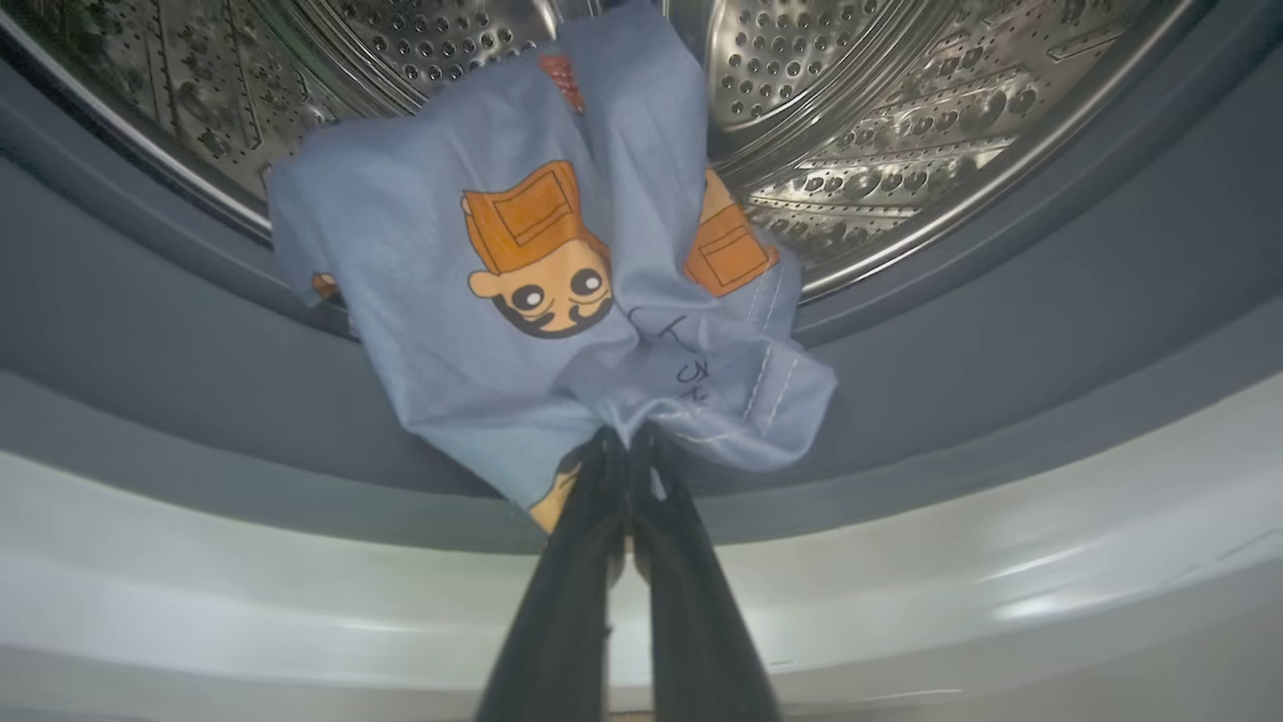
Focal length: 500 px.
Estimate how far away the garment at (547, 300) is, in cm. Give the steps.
Physical span ≈ 12.1 cm
Opposite edges: (378, 374), (742, 215)
Span in the image = √((742 - 378)² + (374 - 215)²) = 397 px
Depth = focal length · physical span / span in the image = 500 · 12.1 / 397 = 15.2 cm
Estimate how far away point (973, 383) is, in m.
0.118
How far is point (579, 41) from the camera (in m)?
0.155
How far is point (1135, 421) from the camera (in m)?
0.100
